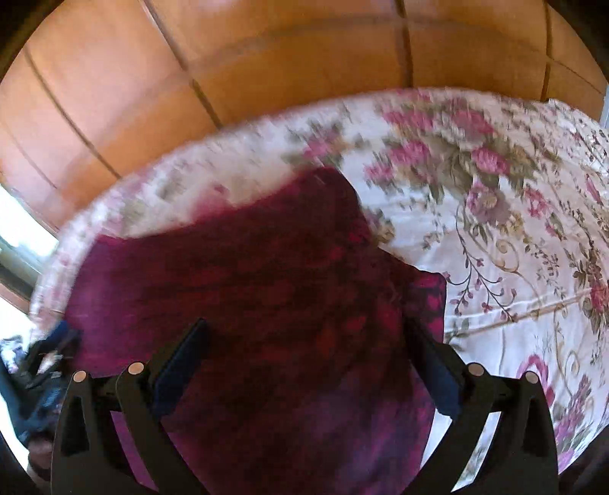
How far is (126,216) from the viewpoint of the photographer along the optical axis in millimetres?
340

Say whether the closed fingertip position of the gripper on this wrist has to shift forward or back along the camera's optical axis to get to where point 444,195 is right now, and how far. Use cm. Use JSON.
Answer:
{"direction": "forward", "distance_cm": 6.4}

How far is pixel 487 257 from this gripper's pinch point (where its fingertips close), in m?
0.158

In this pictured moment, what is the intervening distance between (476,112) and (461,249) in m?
0.272

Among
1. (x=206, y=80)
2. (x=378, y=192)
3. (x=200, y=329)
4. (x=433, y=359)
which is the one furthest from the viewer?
(x=206, y=80)

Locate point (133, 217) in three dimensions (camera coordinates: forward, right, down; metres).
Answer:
(0.328, -0.297, -0.065)

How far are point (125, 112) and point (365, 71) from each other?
53.0 centimetres

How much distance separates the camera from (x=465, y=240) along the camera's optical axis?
167 millimetres

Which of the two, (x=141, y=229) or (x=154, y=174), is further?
(x=154, y=174)

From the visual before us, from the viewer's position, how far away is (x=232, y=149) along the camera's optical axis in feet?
1.023

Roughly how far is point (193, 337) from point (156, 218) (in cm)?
27.6

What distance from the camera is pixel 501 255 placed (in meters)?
0.149

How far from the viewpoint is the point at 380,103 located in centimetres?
28.7

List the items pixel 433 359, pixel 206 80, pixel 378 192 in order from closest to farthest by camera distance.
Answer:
1. pixel 433 359
2. pixel 378 192
3. pixel 206 80

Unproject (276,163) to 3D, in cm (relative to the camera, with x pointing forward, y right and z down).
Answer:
(26.8, -3.3, -11.1)

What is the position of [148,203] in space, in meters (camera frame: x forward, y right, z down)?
(0.326, -0.260, -0.087)

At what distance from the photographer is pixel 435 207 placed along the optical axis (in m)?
0.191

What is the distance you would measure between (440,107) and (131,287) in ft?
1.432

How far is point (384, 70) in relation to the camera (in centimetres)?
31.2

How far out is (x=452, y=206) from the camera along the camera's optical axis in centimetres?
18.6

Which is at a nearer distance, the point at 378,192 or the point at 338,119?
the point at 378,192

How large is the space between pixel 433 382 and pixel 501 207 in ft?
0.670

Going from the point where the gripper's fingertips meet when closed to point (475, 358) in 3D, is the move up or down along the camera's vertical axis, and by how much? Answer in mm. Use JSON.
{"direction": "down", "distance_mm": 34}

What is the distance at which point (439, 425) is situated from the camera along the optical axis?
0.102 metres

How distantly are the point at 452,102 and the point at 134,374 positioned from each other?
1.526 feet

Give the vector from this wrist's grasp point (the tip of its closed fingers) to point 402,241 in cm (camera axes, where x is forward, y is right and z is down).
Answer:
(5.4, 8.1, -4.8)
